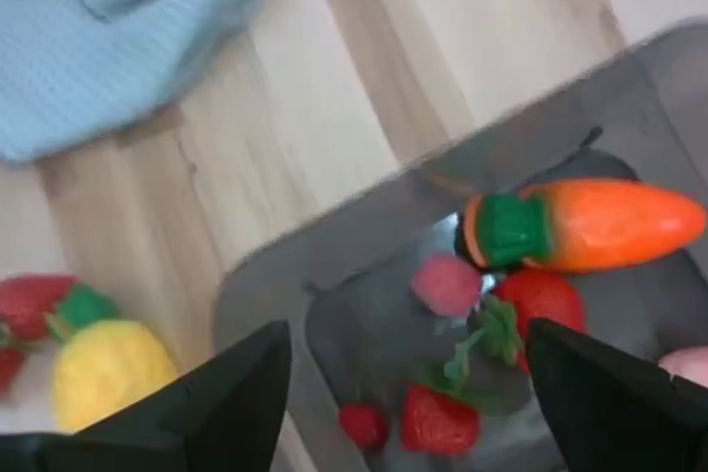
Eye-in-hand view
(1) Suppose a robot must pull the orange carrot at [577, 226], not push it, so it ends up further off-centre in the image. Which side of the orange carrot at [577, 226] should the gripper hold, left or right?
Solution: Right.
(2) If a divider is placed between the orange carrot at [577, 226] and the pink berry at [447, 283], on which side of it in the image does the pink berry at [447, 283] end up, right or left?
Solution: Left.
